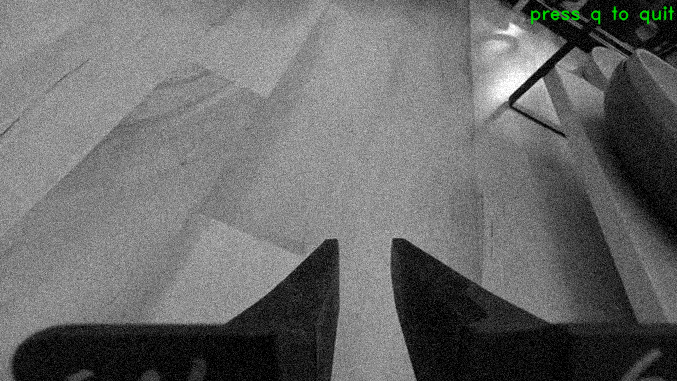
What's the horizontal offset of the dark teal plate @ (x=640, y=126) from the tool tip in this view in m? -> 0.148 m right
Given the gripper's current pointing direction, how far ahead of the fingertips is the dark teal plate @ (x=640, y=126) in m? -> about 0.084 m
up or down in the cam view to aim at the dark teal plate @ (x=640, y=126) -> up
